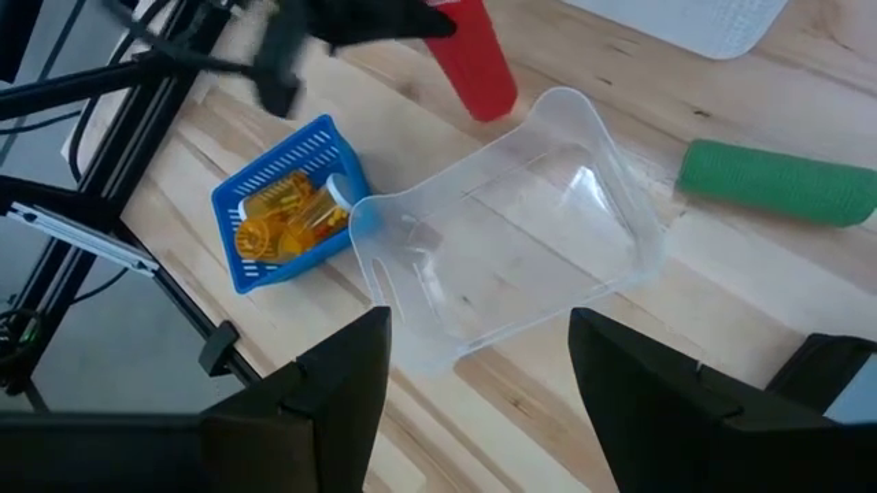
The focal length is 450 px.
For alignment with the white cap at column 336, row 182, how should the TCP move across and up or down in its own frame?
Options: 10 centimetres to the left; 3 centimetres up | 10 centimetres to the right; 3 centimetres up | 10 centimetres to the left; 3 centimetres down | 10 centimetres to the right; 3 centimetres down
10 centimetres to the left; 3 centimetres down
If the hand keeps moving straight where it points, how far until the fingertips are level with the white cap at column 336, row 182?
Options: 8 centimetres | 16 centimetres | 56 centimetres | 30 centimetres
30 centimetres
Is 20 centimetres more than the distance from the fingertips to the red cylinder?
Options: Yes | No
No
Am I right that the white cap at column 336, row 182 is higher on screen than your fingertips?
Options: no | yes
yes
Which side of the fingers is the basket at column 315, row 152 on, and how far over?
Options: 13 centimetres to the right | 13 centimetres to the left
13 centimetres to the left
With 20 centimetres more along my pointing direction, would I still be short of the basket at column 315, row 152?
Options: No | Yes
Yes
